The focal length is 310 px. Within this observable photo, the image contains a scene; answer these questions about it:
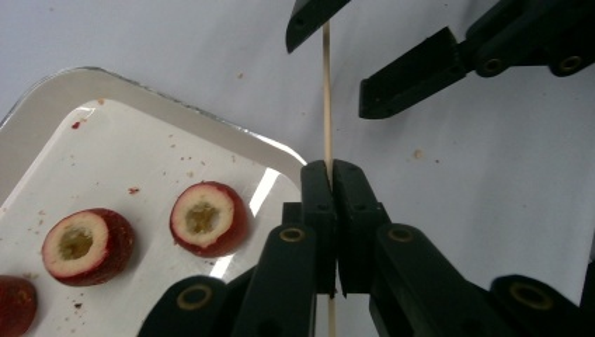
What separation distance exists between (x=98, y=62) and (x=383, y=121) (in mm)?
157

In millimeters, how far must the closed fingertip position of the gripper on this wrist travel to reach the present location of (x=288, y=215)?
33

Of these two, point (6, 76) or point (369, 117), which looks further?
point (6, 76)

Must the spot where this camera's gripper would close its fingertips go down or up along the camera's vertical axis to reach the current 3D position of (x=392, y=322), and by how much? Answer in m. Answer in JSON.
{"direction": "down", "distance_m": 0.025}

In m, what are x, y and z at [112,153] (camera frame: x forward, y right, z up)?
(0.148, -0.091, 0.007)

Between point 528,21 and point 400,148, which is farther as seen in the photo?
point 400,148

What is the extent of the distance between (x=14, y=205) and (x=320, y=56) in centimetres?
16.7

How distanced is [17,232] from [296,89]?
0.15m

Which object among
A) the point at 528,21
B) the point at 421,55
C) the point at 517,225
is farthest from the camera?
the point at 517,225

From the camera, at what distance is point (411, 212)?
140 mm

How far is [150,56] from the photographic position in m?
0.17

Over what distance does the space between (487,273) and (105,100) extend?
20.1 centimetres

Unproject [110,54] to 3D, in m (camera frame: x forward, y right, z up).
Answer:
(0.168, -0.104, 0.064)

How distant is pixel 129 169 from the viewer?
146 mm

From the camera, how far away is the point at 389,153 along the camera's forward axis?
0.15 metres

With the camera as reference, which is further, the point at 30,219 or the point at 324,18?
the point at 30,219

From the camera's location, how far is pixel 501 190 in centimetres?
14.2

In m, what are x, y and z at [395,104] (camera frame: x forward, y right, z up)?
(0.114, 0.036, 0.024)

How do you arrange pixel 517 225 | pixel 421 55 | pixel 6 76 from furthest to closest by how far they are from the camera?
pixel 6 76 → pixel 517 225 → pixel 421 55

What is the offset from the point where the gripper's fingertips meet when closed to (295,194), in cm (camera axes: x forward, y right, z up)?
(2.7, -1.1, -0.4)

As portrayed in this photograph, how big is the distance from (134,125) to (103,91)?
0.92 inches

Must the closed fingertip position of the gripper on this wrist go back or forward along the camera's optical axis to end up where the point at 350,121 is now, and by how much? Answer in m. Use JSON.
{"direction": "forward", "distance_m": 0.040}

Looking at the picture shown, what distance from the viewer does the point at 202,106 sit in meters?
0.16

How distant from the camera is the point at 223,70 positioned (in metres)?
0.16

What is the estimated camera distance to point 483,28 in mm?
101

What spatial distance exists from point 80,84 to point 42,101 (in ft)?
0.06

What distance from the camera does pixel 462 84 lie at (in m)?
0.16
